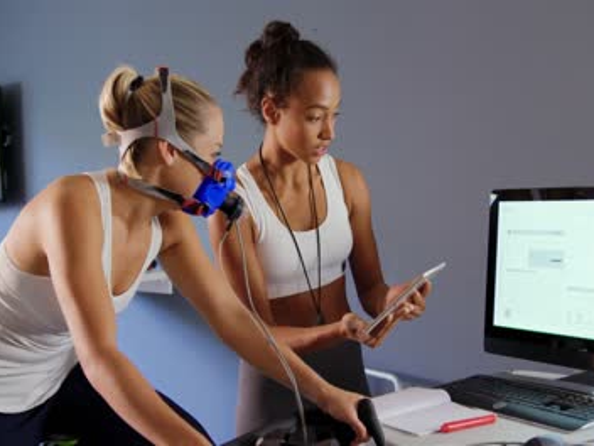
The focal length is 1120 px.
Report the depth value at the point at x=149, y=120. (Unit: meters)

Roughly 2.451 m.

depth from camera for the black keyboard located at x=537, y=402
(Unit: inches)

About 95.0 in.

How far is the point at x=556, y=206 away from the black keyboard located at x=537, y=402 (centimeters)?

Estimated: 44.1 cm.

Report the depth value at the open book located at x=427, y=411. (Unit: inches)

That's 94.7 in.

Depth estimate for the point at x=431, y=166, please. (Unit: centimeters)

Estimated at 357.4 cm.

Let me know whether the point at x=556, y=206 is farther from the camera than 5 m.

no

